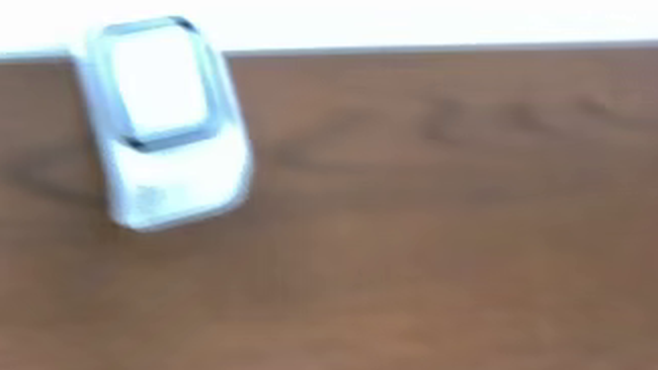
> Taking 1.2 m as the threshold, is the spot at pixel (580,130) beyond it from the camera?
No.
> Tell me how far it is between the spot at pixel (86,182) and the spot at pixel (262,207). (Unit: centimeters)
12.6 cm.
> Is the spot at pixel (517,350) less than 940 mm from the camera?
Yes.
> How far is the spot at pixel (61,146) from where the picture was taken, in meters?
0.448 m.
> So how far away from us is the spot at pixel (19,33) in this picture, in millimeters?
455 mm.
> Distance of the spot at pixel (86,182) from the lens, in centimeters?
44.0 cm.
